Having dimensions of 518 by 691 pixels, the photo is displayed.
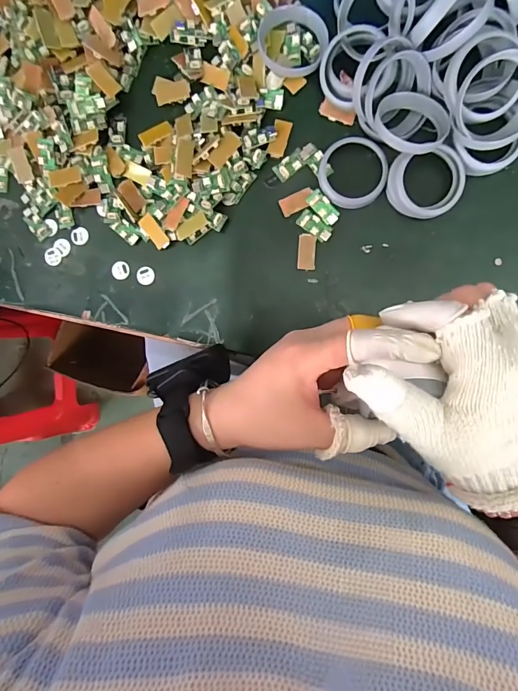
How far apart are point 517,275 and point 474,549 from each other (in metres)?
0.231

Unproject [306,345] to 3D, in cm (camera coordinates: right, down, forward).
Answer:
(3.0, 0.0, 24.0)

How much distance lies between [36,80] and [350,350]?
0.381m

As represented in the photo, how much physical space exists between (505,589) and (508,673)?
39mm

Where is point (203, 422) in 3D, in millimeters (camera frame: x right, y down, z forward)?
(-39, 54, 265)

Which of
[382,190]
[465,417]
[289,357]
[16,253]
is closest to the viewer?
[465,417]

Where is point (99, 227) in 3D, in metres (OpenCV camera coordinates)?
(-0.154, -0.114, 0.367)

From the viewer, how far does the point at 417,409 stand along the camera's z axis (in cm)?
20.4

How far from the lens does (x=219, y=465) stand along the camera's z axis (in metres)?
0.259

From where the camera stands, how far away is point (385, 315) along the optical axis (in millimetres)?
244

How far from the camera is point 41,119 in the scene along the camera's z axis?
0.354 m

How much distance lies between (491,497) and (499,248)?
0.699 ft

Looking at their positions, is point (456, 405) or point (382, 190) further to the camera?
point (382, 190)

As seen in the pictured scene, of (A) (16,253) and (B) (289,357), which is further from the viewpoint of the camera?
(A) (16,253)

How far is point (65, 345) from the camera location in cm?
92.0

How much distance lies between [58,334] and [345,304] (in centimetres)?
80.2

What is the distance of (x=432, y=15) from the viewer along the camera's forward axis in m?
0.282

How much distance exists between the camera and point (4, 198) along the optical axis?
377 millimetres

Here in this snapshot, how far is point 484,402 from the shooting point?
200mm

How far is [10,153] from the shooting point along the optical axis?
14.33 inches

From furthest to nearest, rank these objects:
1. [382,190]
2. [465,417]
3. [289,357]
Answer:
1. [382,190]
2. [289,357]
3. [465,417]

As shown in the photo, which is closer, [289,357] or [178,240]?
[289,357]

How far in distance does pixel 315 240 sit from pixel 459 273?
0.424 ft
